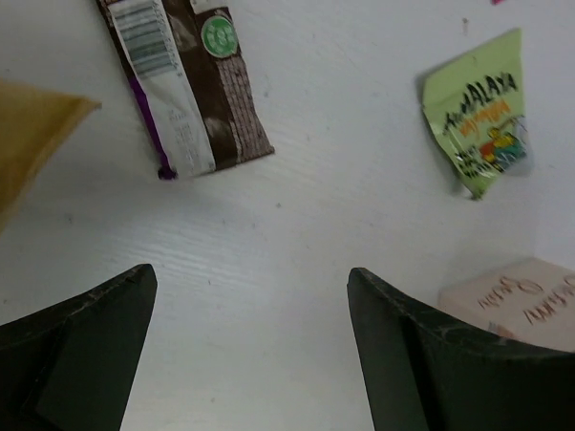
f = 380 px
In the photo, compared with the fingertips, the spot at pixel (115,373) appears lower.
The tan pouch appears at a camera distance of 9.8 centimeters.
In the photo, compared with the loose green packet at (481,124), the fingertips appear lower.
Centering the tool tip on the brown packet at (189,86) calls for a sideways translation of 2.9 centimeters to the left.
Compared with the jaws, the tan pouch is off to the left.
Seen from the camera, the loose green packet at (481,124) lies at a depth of 25.7 centimeters.
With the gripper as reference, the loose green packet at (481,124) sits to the right.
